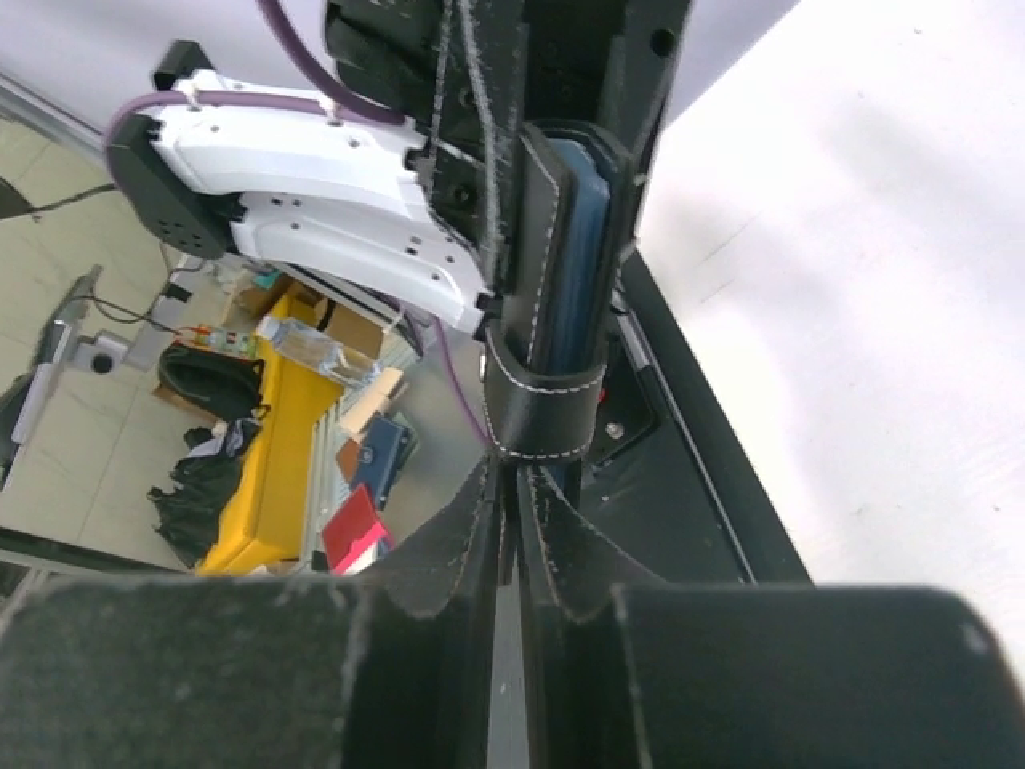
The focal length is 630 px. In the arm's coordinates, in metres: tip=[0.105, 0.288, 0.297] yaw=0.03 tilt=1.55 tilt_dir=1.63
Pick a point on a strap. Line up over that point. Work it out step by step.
Strap: at (545, 414)
Spot straight below the gripper: (928, 672)
Gap right in the image ≈ 0.024 m (as if seen from straight overhead; perspective puts the point's pixel left of the landing spot)
Gap up in the image ≈ -0.003 m
Image right, in the arm's axes = (cos(yaw), sin(yaw)) = (cos(0.03), sin(0.03)) = (1.000, 0.030)
Image up, in the arm's axes = (-sin(yaw), cos(yaw)) = (-0.030, 1.000)
Move = gap right × image right + gap up × image up = 0.024 × (1.000, 0.030) + (-0.003) × (-0.030, 1.000) = (0.024, -0.002) m
New position = tip + move = (0.105, 0.288) + (0.024, -0.002) = (0.129, 0.286) m
Distance to move = √(0.024² + (-0.002)²) = 0.024 m
Lined up already (within 0.02 m)? 0.024 ≥ 0.02, so no
